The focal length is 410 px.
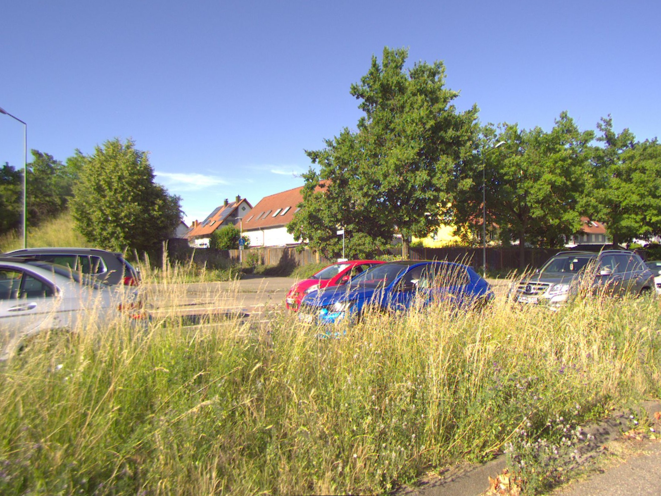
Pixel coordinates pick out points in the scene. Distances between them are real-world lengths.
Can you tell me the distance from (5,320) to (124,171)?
19439 millimetres

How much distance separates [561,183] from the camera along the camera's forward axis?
89.7 ft

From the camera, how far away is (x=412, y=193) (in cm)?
2210

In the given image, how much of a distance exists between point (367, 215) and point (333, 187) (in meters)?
4.13

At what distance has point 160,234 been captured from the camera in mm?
23907

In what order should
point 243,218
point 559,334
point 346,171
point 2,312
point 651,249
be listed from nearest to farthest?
point 2,312
point 559,334
point 346,171
point 651,249
point 243,218

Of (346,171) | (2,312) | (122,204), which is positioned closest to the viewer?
(2,312)

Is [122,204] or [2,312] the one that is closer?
[2,312]

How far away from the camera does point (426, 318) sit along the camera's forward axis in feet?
15.6

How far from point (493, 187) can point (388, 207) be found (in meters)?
10.1

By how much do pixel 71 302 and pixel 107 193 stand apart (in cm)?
1831

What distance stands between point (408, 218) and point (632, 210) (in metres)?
28.7

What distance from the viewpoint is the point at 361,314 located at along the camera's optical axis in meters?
4.60

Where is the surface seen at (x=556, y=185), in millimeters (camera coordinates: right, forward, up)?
(16773, 29859, 4418)

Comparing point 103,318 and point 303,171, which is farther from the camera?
point 303,171

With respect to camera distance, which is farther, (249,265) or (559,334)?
(249,265)

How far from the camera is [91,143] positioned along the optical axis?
21.6 m

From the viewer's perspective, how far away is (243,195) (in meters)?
76.4

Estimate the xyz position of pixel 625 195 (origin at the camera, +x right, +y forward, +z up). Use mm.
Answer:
(23428, 31888, 3983)

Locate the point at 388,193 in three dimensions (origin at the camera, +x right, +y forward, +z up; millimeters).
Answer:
(3483, 24172, 3119)

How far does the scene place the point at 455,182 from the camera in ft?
72.1

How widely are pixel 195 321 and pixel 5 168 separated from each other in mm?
41954

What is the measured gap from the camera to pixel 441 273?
4646 mm
